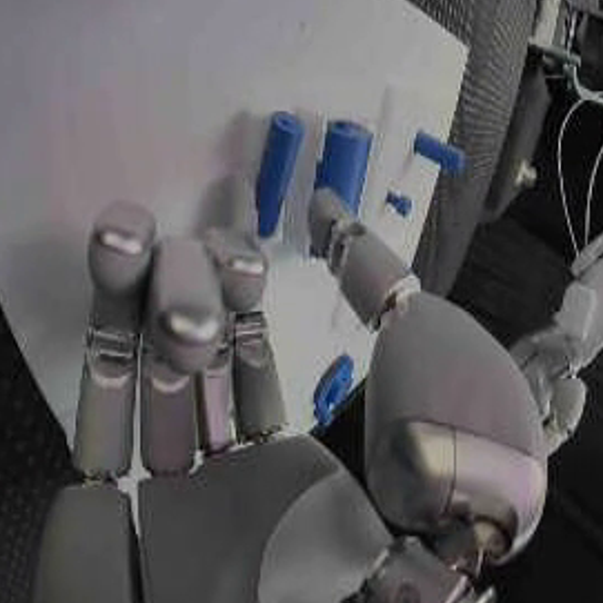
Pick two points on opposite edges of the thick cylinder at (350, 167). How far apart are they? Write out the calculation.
Physical span: about 2.4 cm
Edge pixels: (321, 160), (367, 172)
Span in pixels = sqrt((367 - 321)^2 + (172 - 160)^2) = 48 px
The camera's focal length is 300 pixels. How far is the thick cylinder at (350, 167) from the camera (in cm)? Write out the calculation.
Distance = focal length * physical span / span in pixels = 300 * 2.4 / 48 = 15.0 cm
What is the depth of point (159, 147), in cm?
10.6
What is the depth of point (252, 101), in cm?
12.4
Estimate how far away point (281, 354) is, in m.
0.231
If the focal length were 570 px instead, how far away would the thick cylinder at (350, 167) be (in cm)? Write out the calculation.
Distance = focal length * physical span / span in pixels = 570 * 2.4 / 48 = 28.5 cm
